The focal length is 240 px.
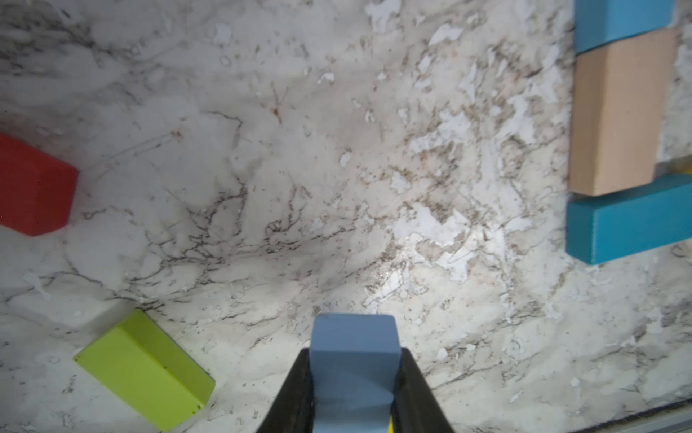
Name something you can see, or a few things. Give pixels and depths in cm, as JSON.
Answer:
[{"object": "grey-blue block", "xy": [354, 338], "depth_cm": 7.6}]

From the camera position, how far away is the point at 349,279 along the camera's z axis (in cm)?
13.6

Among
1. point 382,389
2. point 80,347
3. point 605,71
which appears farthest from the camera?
point 80,347

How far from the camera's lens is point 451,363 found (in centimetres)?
15.8

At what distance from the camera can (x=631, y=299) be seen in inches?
6.02

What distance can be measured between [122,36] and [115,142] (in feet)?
0.13

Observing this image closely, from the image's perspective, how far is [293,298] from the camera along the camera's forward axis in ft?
0.45

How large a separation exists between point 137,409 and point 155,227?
95 millimetres

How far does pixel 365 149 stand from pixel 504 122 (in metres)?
0.07

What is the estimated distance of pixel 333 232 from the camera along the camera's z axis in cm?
12.8

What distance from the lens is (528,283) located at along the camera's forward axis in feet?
0.47

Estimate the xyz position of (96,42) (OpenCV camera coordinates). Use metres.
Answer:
(-0.103, -0.068, 0.099)

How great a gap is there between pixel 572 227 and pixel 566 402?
0.13m

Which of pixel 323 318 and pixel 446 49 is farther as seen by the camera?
pixel 446 49

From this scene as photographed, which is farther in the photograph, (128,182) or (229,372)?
(229,372)

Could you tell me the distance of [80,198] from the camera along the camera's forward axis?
0.11m

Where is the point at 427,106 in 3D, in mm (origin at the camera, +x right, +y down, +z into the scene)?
(37, -50, 114)

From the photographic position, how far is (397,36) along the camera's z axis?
0.10 meters
